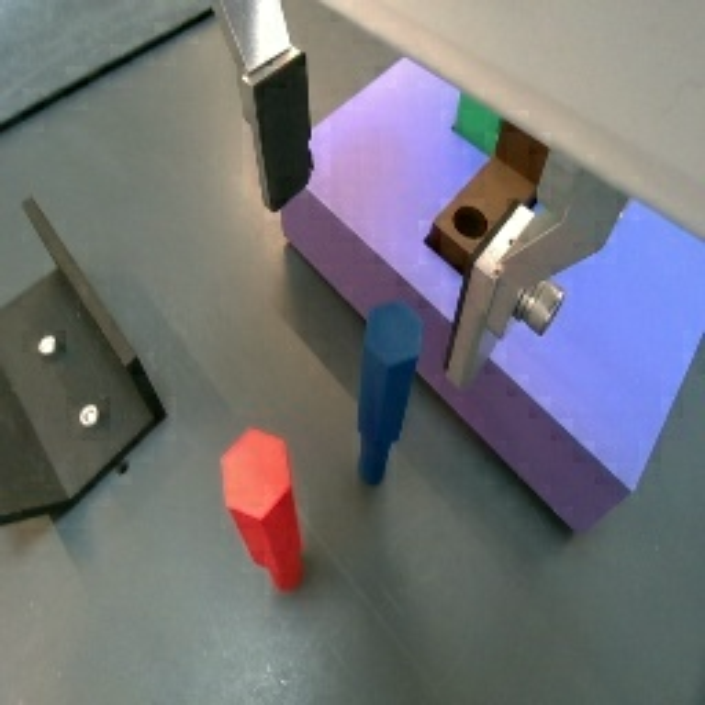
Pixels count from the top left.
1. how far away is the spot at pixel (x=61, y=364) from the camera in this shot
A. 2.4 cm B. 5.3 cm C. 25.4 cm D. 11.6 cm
C
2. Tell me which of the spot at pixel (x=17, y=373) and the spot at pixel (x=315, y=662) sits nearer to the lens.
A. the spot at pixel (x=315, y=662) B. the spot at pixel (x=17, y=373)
A
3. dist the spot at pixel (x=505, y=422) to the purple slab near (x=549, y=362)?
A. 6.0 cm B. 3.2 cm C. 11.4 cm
B
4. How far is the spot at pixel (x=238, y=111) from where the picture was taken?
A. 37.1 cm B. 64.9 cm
A
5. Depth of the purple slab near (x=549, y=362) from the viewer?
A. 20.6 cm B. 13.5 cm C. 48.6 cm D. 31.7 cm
A
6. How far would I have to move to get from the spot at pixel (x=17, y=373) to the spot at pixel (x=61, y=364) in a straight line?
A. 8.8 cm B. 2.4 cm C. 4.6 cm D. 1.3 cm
B
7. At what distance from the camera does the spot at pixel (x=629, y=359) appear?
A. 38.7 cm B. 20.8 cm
B
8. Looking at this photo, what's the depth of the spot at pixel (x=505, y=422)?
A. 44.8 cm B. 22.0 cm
B
